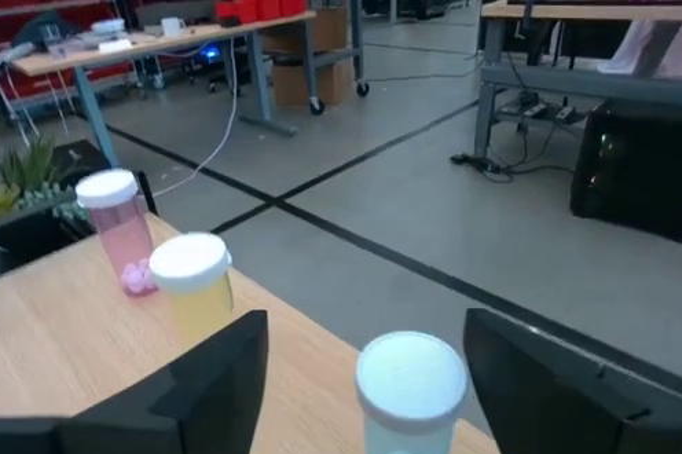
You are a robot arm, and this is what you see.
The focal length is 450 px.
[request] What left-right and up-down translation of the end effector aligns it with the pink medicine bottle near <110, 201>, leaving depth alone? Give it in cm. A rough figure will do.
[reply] 11 cm left / 1 cm up
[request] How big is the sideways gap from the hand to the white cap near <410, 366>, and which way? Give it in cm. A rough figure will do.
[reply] 1 cm right
